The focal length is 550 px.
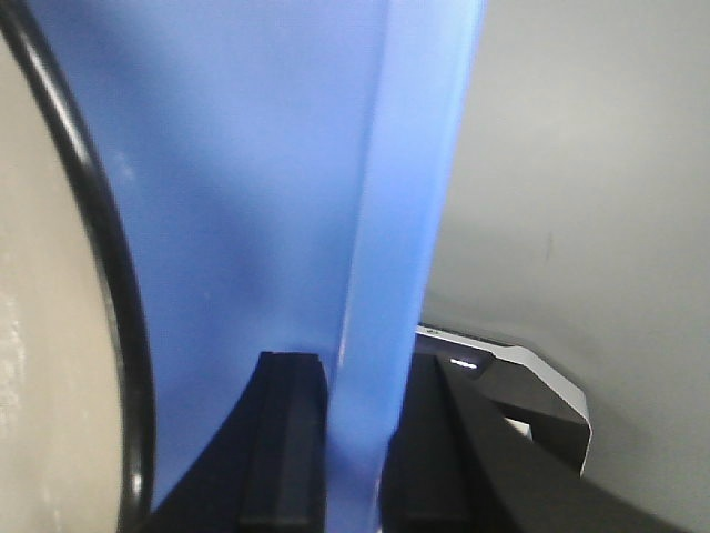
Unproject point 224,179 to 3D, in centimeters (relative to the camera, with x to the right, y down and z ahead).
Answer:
(-3.1, -1.7, 13.3)

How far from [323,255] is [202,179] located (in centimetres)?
3.5

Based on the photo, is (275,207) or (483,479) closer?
(483,479)

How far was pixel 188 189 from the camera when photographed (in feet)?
0.447

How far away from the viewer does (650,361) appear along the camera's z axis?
1.003 metres

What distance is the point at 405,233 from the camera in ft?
0.346

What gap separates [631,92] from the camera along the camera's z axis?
91.3cm

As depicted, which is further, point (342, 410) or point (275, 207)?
point (275, 207)

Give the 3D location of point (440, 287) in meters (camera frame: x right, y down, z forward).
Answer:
(0.166, 0.074, 1.053)

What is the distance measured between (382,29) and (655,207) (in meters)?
0.972

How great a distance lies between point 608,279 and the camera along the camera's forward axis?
38.91 inches

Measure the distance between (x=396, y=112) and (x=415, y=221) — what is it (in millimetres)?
23

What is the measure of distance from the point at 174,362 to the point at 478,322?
3.089ft

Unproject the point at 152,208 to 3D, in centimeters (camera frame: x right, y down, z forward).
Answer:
(-5.2, -1.0, 14.1)

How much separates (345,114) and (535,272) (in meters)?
0.947

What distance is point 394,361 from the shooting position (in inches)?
3.91

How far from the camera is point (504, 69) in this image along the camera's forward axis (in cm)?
93.8

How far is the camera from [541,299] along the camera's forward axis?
1.015 meters

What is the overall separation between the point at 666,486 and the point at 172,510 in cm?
118.6

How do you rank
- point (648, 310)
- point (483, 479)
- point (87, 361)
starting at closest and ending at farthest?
point (483, 479) < point (87, 361) < point (648, 310)

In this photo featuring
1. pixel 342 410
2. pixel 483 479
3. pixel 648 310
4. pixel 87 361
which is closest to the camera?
pixel 483 479

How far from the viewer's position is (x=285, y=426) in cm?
9.1
